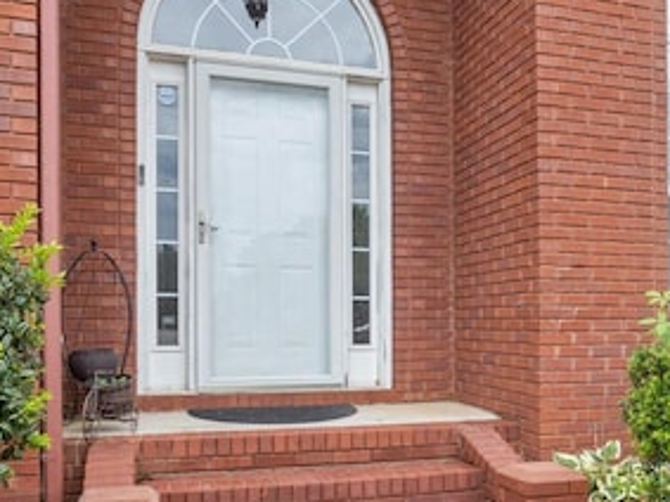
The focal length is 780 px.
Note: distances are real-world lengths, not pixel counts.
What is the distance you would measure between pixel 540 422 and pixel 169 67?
305 cm

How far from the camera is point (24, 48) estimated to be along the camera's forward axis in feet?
11.6

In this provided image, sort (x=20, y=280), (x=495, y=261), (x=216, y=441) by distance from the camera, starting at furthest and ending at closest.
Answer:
(x=495, y=261)
(x=216, y=441)
(x=20, y=280)

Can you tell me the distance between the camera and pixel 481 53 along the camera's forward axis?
4.91m

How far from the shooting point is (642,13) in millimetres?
4443

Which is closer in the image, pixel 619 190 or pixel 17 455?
pixel 17 455

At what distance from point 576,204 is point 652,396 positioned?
1364 millimetres

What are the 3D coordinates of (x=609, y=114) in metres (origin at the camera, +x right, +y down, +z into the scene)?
(1.56, -0.77, 4.34)

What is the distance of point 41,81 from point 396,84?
2.38 m

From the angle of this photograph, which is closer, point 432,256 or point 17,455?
point 17,455

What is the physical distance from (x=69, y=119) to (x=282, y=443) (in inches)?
87.6

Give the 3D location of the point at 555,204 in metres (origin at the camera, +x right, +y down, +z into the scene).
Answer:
(1.21, -0.25, 4.21)

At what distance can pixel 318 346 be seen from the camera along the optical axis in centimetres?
515

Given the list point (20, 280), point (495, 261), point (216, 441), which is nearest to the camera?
point (20, 280)

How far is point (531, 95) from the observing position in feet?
14.0

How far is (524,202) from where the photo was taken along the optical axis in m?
4.35

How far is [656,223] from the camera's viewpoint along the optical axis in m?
4.44

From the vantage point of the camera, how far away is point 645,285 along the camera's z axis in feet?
14.4

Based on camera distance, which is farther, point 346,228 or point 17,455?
point 346,228

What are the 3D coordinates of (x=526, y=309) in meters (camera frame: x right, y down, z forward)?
(1.07, 0.32, 4.32)

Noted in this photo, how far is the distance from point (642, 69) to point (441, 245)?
5.51 ft

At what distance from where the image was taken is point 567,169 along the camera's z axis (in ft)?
13.9

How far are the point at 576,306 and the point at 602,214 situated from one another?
54cm
